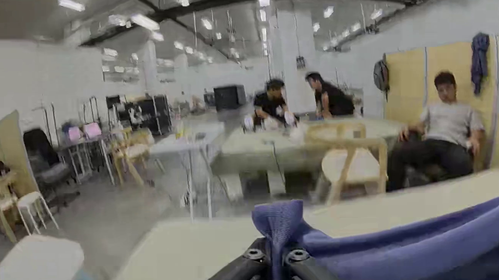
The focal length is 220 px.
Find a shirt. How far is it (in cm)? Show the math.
Pixel: (340, 102)
Opposite edges: (315, 91), (353, 111)
Apparent size = sqrt((353 - 315)**2 + (111 - 91)**2) = 43 px
True size ~ 60.7 cm
Distance = focal length * true size / apparent size = 220 * 60.7 / 43 = 310.6 cm
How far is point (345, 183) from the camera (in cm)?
118.5
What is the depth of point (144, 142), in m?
2.842
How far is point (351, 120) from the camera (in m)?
2.646
